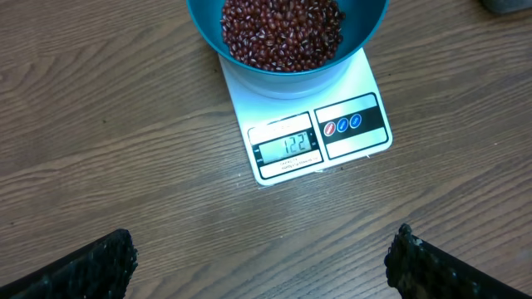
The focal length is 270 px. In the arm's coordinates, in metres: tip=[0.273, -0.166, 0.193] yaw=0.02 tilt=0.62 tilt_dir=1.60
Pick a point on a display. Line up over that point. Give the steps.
Display: at (291, 145)
Where the gripper would land: (265, 210)
Gap right in the image: about 0.025 m
Gap up in the image: about 0.069 m
Image right, in the arm's axes = (cos(yaw), sin(yaw)) = (cos(0.02), sin(0.02)) = (1.000, 0.020)
Image up, in the arm's axes = (-sin(yaw), cos(yaw)) = (-0.020, 1.000)
Move = gap right * image right + gap up * image up = 0.025 * (1.000, 0.020) + 0.069 * (-0.020, 1.000) = (0.024, 0.070) m
Goal = tip + move = (0.273, -0.166) + (0.024, 0.070) = (0.297, -0.096) m
Distance to move = sqrt(0.024^2 + 0.070^2) = 0.074 m
Lined up already (within 0.02 m)? 0.074 >= 0.02, so no
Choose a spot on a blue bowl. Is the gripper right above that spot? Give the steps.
Blue bowl: at (364, 12)
Where the gripper would land: (265, 210)
Gap right in the image: about 0.088 m
Gap up in the image: about 0.182 m
Image right, in the arm's axes = (cos(yaw), sin(yaw)) = (cos(0.02), sin(0.02)) = (1.000, 0.020)
Image up, in the arm's axes = (-sin(yaw), cos(yaw)) = (-0.020, 1.000)
Move = gap right * image right + gap up * image up = 0.088 * (1.000, 0.020) + 0.182 * (-0.020, 1.000) = (0.084, 0.184) m
Goal = tip + move = (0.273, -0.166) + (0.084, 0.184) = (0.357, 0.018) m
Distance to move = sqrt(0.084^2 + 0.184^2) = 0.202 m
Lined up (within 0.02 m)? 0.202 >= 0.02, so no
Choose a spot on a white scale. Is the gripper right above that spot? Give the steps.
White scale: at (309, 132)
Where the gripper would land: (265, 210)
Gap right in the image: about 0.045 m
Gap up in the image: about 0.082 m
Image right, in the arm's axes = (cos(yaw), sin(yaw)) = (cos(0.02), sin(0.02)) = (1.000, 0.020)
Image up, in the arm's axes = (-sin(yaw), cos(yaw)) = (-0.020, 1.000)
Move = gap right * image right + gap up * image up = 0.045 * (1.000, 0.020) + 0.082 * (-0.020, 1.000) = (0.043, 0.083) m
Goal = tip + move = (0.273, -0.166) + (0.043, 0.083) = (0.316, -0.083) m
Distance to move = sqrt(0.043^2 + 0.083^2) = 0.093 m
Lined up (within 0.02 m)? 0.093 >= 0.02, so no
